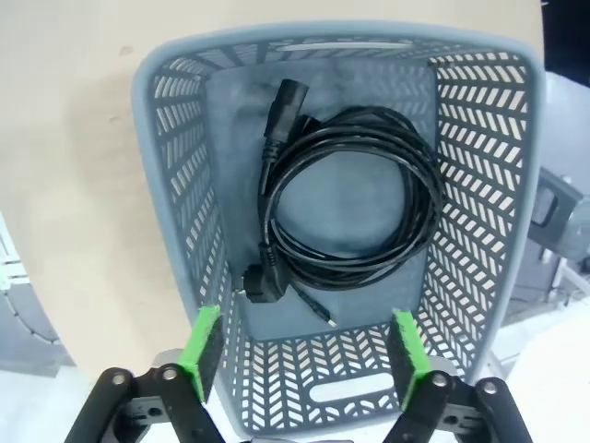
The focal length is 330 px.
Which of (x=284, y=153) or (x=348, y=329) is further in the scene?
(x=348, y=329)

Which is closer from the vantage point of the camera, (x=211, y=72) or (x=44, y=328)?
(x=211, y=72)

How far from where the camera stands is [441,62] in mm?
232

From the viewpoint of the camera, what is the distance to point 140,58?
0.22 m

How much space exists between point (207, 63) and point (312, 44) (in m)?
0.07

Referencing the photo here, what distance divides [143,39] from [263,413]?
33.5 cm

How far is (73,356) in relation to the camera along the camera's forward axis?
34.5 cm

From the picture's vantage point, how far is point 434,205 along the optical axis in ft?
0.91

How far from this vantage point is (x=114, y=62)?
22.0cm

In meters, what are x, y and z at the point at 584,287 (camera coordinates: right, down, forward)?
(1.763, 0.369, 1.505)

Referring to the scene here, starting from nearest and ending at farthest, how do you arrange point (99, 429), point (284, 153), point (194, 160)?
point (99, 429) → point (194, 160) → point (284, 153)

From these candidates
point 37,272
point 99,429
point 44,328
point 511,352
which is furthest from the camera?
point 511,352

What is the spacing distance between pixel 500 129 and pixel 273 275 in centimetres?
21.2

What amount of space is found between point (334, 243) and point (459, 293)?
127 millimetres

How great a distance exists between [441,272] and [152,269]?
283 millimetres

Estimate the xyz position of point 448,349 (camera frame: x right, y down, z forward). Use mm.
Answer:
(153, 124, 304)

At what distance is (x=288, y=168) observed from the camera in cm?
24.3

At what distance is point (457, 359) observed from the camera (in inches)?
11.30

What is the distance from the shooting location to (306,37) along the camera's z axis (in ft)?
0.44

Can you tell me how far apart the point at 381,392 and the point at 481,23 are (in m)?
0.36

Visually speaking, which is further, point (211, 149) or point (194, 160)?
point (211, 149)

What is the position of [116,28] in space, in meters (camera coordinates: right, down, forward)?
(-0.147, -0.160, 0.208)

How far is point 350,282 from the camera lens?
1.040 ft
